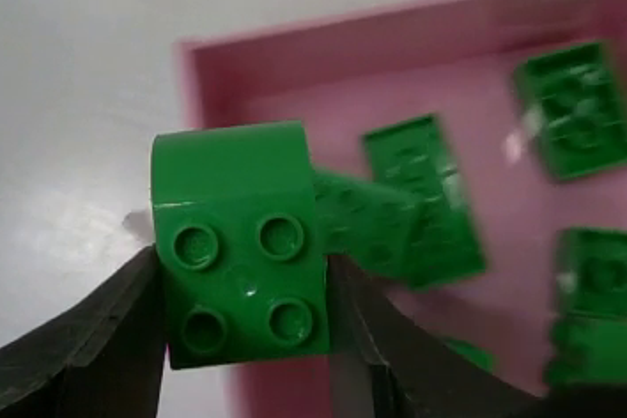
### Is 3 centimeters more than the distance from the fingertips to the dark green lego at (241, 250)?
yes

